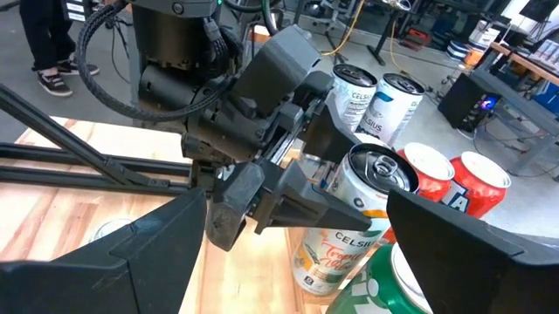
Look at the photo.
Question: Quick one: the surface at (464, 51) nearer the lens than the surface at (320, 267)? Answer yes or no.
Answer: no

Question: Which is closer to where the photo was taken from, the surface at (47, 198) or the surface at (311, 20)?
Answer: the surface at (47, 198)

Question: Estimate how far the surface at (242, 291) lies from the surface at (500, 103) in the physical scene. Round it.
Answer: 145 in

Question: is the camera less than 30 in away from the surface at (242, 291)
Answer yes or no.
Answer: yes

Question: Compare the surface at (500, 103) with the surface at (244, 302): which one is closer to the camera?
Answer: the surface at (244, 302)

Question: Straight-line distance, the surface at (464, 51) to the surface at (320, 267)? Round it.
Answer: 224 in

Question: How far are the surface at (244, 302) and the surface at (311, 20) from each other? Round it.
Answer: 176 in

